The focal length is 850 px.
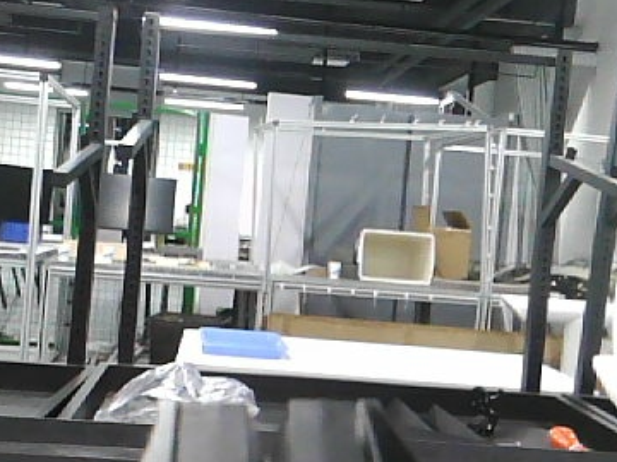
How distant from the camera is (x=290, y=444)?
9.6 cm

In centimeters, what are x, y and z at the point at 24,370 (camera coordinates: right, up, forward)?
(-62.8, -31.0, 186.3)

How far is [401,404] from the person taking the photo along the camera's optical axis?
6.447ft

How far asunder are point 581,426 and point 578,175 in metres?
0.57

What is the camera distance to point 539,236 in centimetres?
213.7

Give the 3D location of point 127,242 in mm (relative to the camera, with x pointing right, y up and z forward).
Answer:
(-429, -27, 2002)

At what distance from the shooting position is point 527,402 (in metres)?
2.07

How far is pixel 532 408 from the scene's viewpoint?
2073 mm

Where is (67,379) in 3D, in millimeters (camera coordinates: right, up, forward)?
(-530, -328, 1856)

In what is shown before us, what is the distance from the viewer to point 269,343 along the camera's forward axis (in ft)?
7.97

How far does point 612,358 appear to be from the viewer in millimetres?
1716

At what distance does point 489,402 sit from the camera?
76.44 inches

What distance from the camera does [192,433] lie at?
0.10m

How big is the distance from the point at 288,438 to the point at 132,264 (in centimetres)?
195.4
